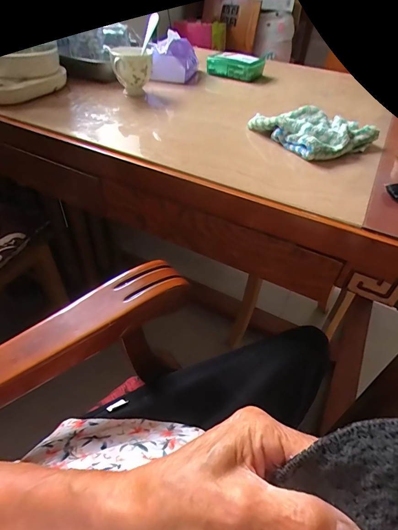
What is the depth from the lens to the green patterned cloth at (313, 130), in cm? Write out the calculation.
Edges: (255, 115), (364, 151)
True span across the view ≈ 19.3 cm
Span in the image = √((364 − 255)² + (151 − 115)²) = 115 px
Focal length ≈ 320 px
Distance from the camera = focal length × true span / span in the image = 320 × 19.3 / 115 = 53.7 cm
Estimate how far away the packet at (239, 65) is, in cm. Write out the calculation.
Edges: (206, 61), (263, 71)
True span across the view ≈ 14.9 cm
Span in the image = √((263 − 206)² + (71 − 61)²) = 58 px
Distance from the camera = focal length × true span / span in the image = 320 × 14.9 / 58 = 82.2 cm
